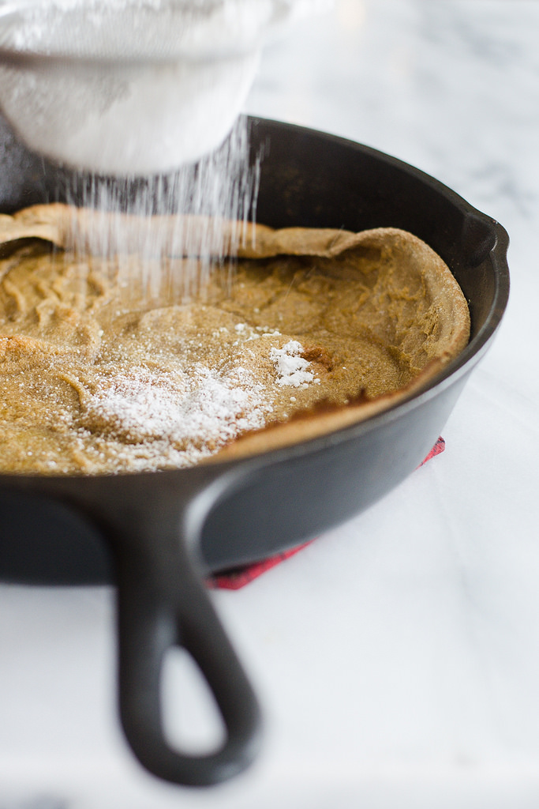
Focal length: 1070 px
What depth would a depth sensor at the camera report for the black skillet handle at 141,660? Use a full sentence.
The z-distance from the camera to the black skillet handle at 141,660 is 0.386 meters.

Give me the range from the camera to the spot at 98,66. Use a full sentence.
From the viewpoint of this photo, the spot at 98,66 is 0.569 meters away.

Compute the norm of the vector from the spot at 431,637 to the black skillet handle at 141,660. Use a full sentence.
The straight-line distance between the spot at 431,637 and the black skillet handle at 141,660 is 0.158 meters.

